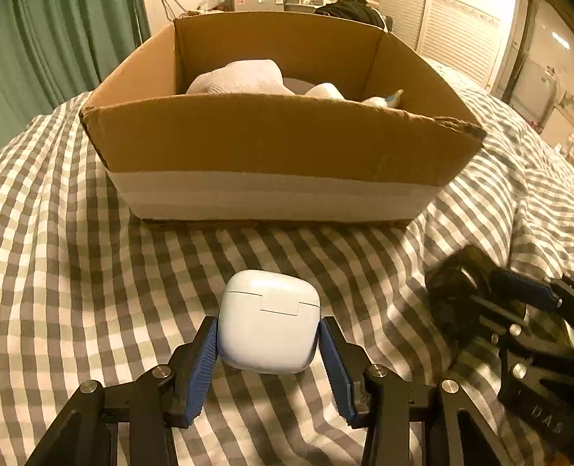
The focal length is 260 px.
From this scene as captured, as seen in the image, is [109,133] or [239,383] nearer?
[109,133]

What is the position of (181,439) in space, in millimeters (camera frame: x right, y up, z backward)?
(-54, -108, -93)

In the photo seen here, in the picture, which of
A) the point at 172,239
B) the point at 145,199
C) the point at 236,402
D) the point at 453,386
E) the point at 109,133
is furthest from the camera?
the point at 172,239

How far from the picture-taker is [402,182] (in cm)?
13.8

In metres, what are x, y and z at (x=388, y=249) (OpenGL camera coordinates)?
(0.078, -0.012, -0.185)

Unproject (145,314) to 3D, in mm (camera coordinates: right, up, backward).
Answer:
(-85, -48, -130)

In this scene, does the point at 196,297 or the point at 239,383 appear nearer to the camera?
the point at 239,383

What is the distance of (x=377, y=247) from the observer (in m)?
0.184

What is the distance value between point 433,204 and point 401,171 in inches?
4.45

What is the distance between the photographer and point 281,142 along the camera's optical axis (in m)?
0.109

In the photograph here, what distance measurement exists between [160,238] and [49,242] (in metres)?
0.083

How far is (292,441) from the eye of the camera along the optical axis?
10.7 cm

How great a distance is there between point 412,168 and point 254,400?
0.156 m

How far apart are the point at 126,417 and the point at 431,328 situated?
0.612 feet

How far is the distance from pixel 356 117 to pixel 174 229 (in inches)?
5.54

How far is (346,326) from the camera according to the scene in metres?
0.150

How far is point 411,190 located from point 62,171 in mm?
271

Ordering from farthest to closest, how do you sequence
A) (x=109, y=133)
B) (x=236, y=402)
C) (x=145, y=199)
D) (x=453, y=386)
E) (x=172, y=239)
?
(x=172, y=239) → (x=145, y=199) → (x=236, y=402) → (x=109, y=133) → (x=453, y=386)

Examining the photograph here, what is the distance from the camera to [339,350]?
8.6 centimetres

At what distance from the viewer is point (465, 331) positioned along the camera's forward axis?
131 millimetres

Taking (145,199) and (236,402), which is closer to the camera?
(236,402)

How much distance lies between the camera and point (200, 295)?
0.471 ft

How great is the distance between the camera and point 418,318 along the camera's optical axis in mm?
159
